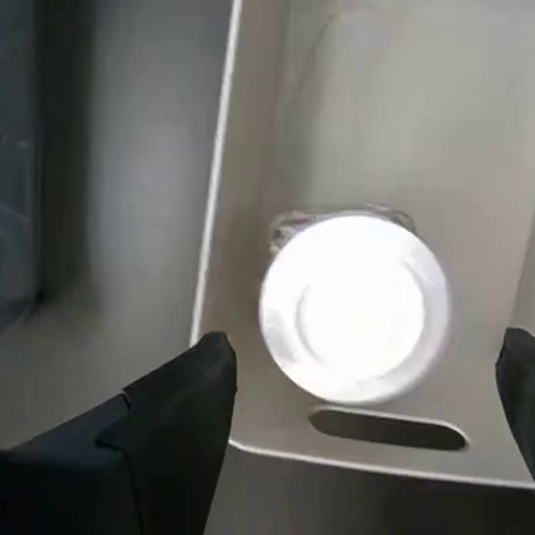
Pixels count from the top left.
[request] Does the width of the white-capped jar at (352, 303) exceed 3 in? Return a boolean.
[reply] False
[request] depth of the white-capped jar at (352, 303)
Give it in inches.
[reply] 4.2 in
